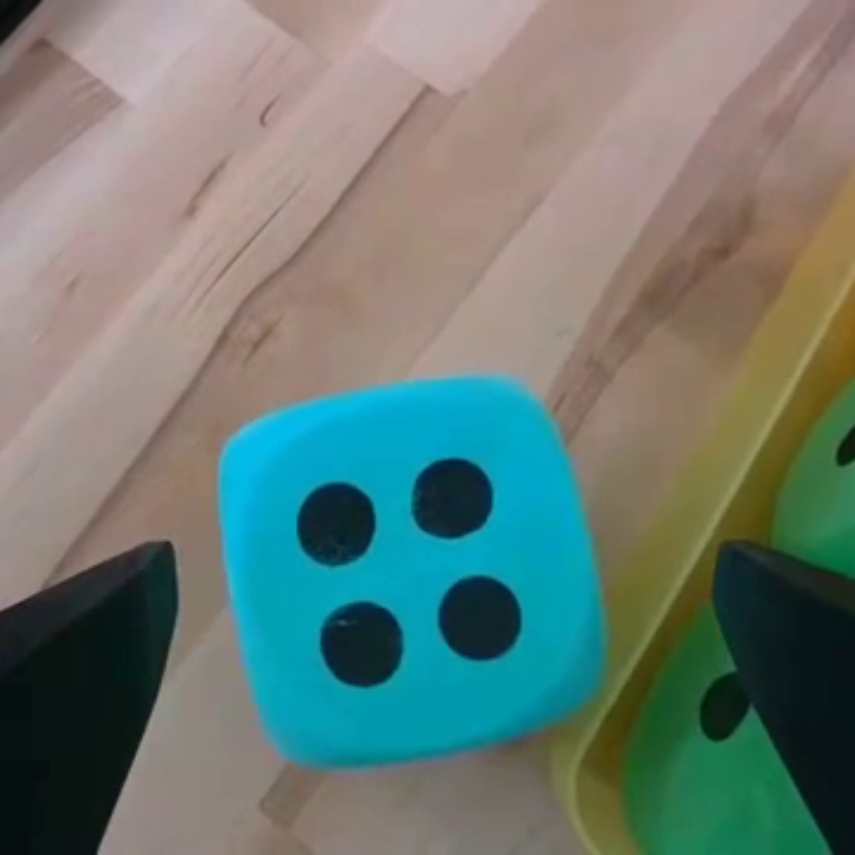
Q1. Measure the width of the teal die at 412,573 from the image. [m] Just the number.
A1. 0.077

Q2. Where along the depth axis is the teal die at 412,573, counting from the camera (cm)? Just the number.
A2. 16.2

